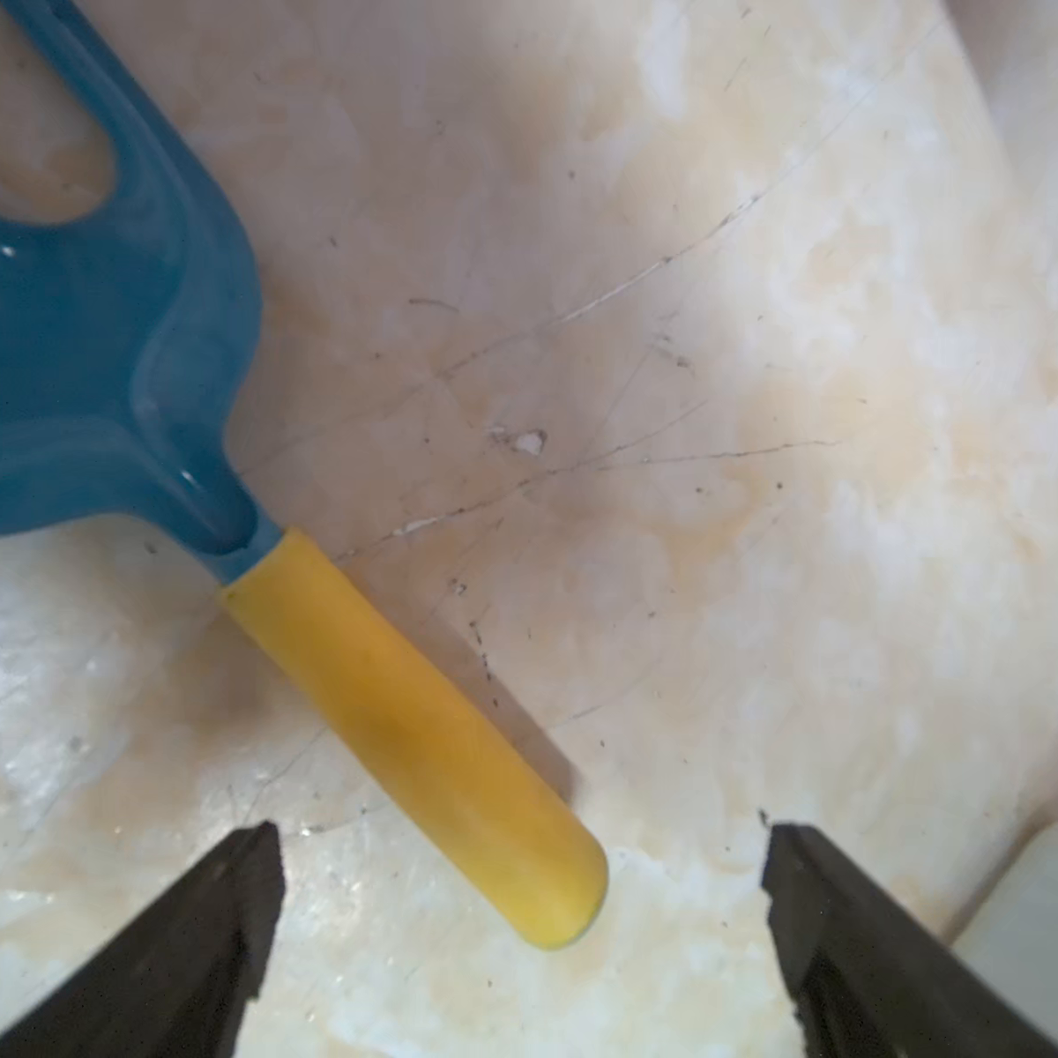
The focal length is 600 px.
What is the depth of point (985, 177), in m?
0.19
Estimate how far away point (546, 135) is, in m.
0.13
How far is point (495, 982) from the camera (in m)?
0.15
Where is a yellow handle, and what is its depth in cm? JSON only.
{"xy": [443, 762], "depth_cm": 11.4}
